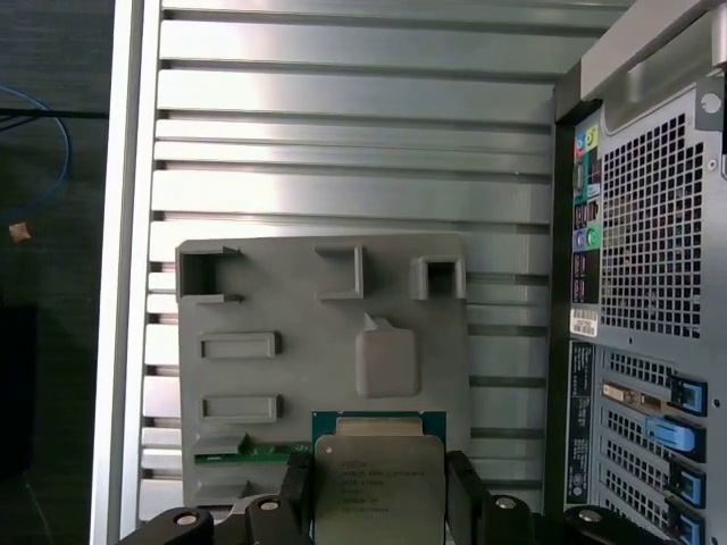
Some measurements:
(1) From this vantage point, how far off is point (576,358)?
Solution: 329 mm
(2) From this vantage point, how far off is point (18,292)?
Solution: 1183 mm
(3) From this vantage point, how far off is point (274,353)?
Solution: 325 mm
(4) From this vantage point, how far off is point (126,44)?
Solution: 348 mm
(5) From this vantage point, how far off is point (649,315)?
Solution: 241 mm
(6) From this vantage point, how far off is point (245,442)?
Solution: 333 mm
